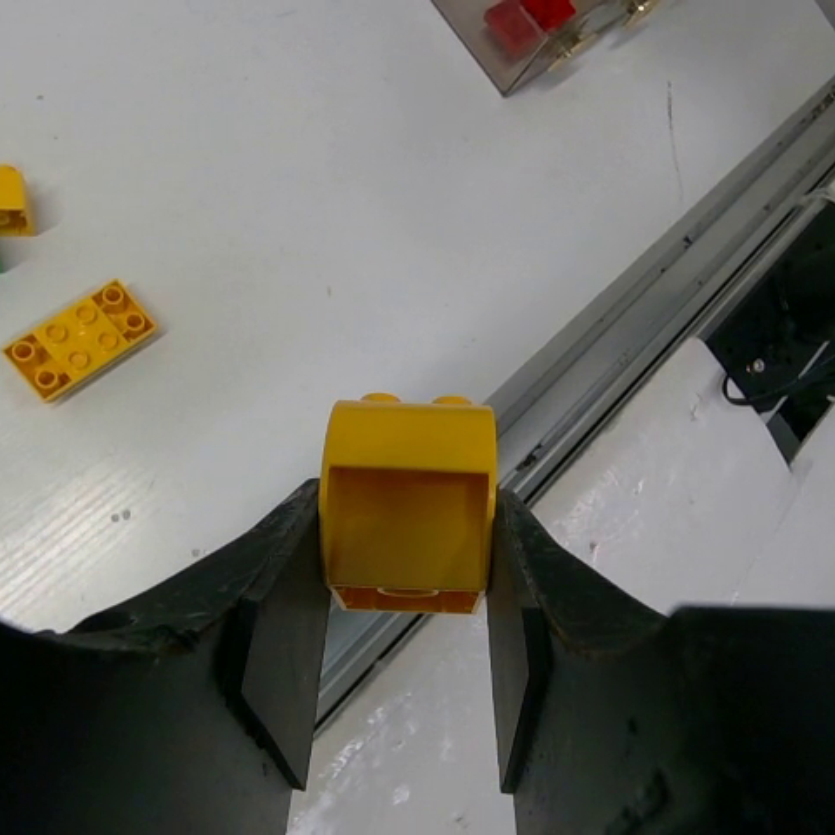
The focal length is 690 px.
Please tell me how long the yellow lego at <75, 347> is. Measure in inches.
2.5 inches
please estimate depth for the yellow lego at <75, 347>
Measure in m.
0.324 meters
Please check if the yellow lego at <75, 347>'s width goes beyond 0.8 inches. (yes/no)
Yes
